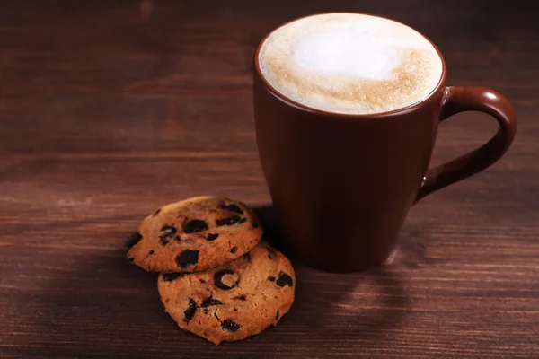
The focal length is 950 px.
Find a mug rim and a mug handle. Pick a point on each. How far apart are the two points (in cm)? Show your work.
Mug rim: pixel (340, 114), depth ≈ 40.4 cm
Mug handle: pixel (481, 153), depth ≈ 44.7 cm
Difference across the image ≈ 7.1 cm
Depth difference = 44.7 − 40.4 = 4.3 cm
Total distance = √(difference across the image² + depth difference²) = √(7.1² + 4.3²) = 8.3 cm
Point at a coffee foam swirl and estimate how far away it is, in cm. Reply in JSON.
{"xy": [350, 64], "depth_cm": 42.1}
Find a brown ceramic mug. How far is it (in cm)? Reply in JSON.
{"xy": [361, 168], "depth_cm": 42.1}
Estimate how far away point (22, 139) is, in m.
0.575
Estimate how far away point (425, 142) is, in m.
0.426
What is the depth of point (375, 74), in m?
0.415
